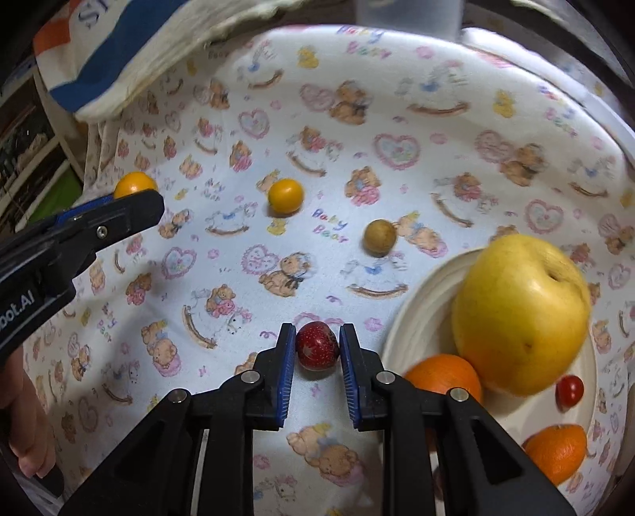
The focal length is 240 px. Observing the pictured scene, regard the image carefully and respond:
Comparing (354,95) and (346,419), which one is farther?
(354,95)

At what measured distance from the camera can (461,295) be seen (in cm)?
10.5

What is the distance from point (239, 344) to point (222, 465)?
0.349ft

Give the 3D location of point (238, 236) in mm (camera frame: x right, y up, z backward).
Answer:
(-65, 26, -192)

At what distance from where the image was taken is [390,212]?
0.192 m

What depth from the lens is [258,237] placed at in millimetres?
190

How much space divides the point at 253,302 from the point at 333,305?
54 millimetres

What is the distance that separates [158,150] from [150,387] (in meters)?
0.309

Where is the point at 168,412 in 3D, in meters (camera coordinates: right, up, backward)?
(-0.046, -0.044, -0.055)

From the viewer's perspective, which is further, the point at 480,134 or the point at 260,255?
the point at 260,255

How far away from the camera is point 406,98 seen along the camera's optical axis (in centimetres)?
12.3

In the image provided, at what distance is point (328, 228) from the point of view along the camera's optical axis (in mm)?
192

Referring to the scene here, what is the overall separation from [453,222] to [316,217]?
0.376ft

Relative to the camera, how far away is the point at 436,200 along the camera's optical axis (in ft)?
0.572

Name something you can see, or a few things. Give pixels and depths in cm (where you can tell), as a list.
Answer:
- brownish fruit [380,237]: 16.2 cm
- cloth [397,119]: 14.0 cm
- large yellow fruit [520,314]: 7.2 cm
- small red cherry-sized fruit [570,391]
- dark red speckled fruit [316,346]: 11.4 cm

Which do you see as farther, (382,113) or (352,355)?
(382,113)

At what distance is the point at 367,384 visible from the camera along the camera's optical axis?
75 millimetres

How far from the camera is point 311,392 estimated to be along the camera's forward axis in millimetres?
127
